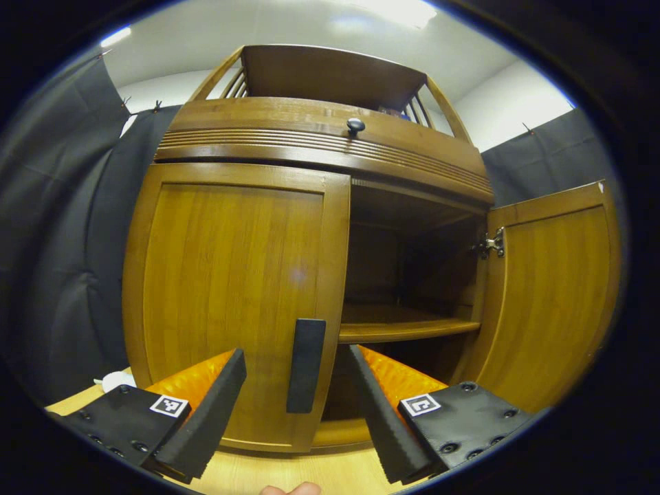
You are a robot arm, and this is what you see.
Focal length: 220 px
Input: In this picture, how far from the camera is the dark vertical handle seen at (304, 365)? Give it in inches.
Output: 7.7 in
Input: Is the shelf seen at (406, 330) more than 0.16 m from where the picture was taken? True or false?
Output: True
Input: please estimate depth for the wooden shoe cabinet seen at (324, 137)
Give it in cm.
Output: 26.6 cm
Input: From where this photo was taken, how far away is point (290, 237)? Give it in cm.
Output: 24.1 cm
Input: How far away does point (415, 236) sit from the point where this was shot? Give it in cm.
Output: 59.2 cm
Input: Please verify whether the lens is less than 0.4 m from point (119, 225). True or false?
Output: False
